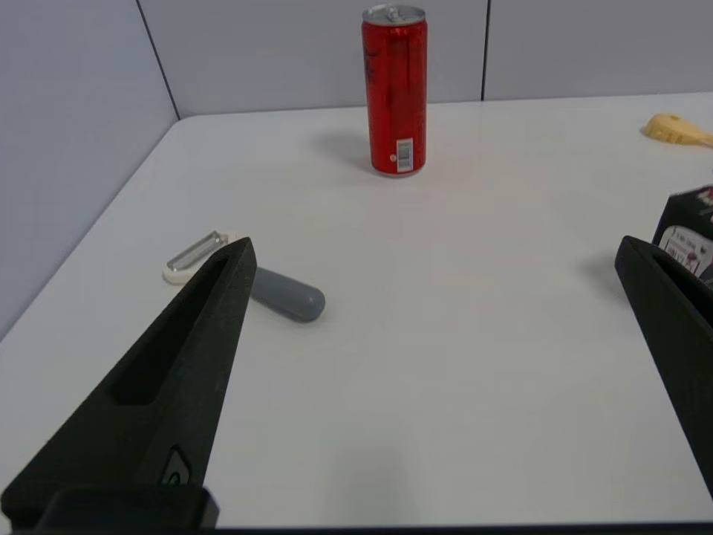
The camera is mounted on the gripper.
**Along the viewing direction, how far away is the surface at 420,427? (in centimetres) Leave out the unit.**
27.7

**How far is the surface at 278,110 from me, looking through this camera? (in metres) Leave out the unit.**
0.652

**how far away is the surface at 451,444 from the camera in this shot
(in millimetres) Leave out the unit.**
266

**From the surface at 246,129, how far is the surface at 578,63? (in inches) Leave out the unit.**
16.7

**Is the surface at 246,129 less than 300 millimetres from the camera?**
no

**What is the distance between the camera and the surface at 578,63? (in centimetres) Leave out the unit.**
57.5

